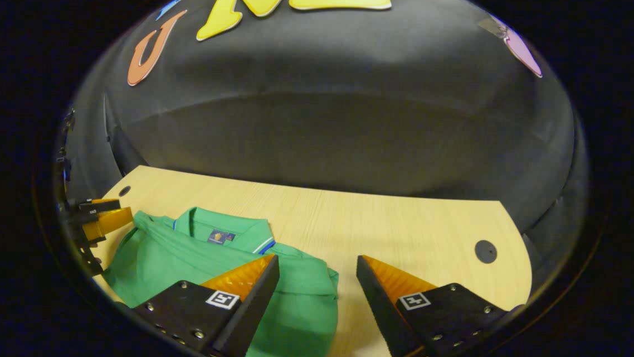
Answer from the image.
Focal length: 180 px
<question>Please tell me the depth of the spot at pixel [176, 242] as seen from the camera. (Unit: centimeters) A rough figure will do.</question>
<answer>19 centimeters.</answer>
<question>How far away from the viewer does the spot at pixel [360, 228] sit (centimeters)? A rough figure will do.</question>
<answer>24 centimeters.</answer>
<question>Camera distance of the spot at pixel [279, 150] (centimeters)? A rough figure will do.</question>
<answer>30 centimeters.</answer>
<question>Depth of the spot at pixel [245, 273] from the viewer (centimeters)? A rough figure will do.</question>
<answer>10 centimeters.</answer>
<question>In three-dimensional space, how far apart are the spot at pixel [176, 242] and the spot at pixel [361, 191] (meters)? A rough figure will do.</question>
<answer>0.33 meters.</answer>
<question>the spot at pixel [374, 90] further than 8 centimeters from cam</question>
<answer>Yes.</answer>
